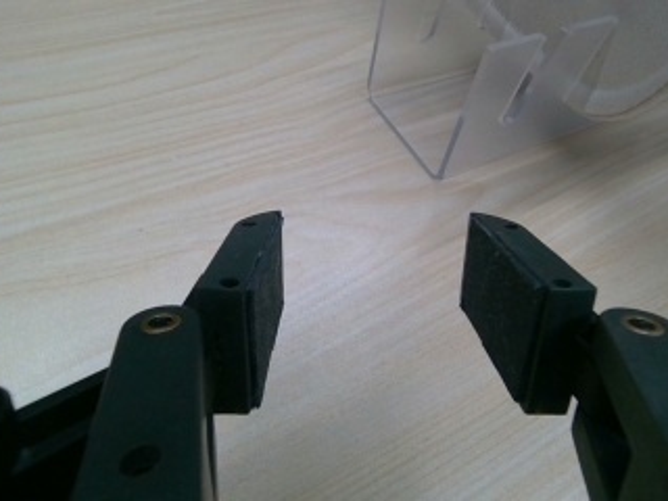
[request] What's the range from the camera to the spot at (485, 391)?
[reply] 155 mm
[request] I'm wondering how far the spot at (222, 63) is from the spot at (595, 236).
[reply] 204 mm
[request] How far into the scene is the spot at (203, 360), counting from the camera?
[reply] 66 mm
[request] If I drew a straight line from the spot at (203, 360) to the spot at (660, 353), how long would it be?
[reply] 67 mm
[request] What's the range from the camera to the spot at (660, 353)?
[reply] 64 mm
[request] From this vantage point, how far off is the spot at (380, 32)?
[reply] 206 mm
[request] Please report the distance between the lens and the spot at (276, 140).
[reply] 213 mm
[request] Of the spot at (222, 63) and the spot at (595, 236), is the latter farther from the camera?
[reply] No
